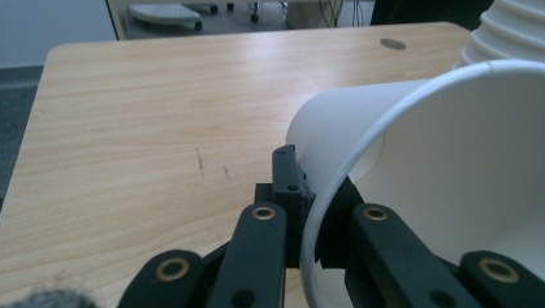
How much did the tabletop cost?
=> Can't tell from the photo.
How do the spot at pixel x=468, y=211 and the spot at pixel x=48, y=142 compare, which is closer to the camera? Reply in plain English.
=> Of the spot at pixel x=468, y=211 and the spot at pixel x=48, y=142, the camera is closer to the spot at pixel x=468, y=211.
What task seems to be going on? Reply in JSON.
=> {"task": "gripping a white cup over a table"}
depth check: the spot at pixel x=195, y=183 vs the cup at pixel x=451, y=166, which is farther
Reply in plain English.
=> Measured from the camera, the farther of the spot at pixel x=195, y=183 and the cup at pixel x=451, y=166 is the spot at pixel x=195, y=183.
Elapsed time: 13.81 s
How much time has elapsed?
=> 13.81 seconds
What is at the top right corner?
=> It is a white object with a ribbed surface, perhaps a stack of cups.
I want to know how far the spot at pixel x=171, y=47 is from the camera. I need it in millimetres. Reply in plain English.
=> The spot at pixel x=171, y=47 sits 426 millimeters from the camera.
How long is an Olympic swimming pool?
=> An Olympic swimming pool is 50 metres long.
